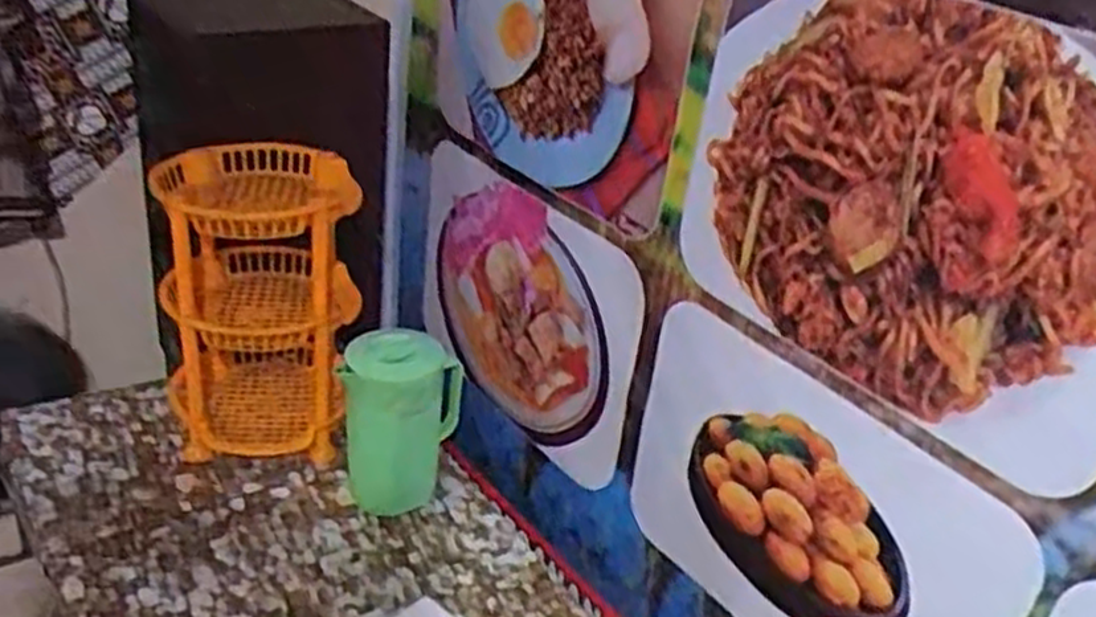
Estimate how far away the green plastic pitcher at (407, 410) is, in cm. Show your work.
Edge pixels: (400, 328), (400, 515)
True size ≈ 21.7 cm
Size in the image = 515 − 328 = 187 px
Focal length ≈ 980 px
Distance from the camera = focal length × true size ÷ size in the image = 980 × 21.7 ÷ 187 = 113.7 cm
